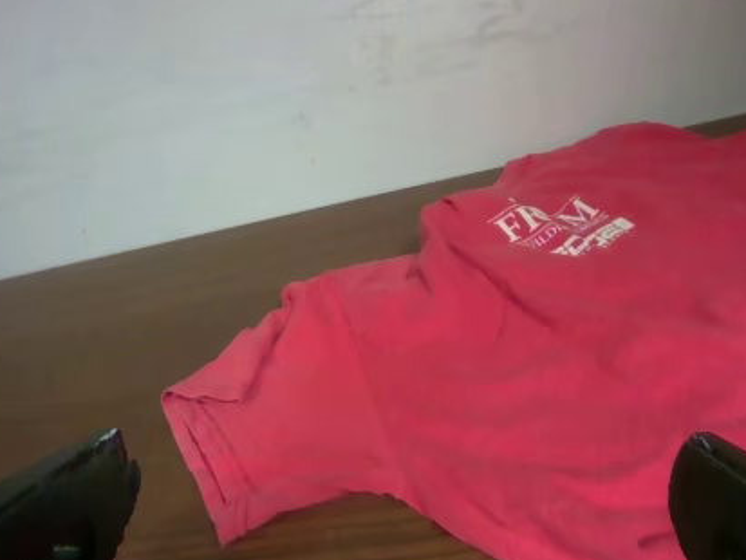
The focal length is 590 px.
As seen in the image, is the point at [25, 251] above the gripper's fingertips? Yes
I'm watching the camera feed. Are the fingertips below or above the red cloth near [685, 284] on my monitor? Below
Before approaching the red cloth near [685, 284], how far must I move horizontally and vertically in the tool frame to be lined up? 18.3 cm right and 11.0 cm down
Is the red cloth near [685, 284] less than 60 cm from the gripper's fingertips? Yes
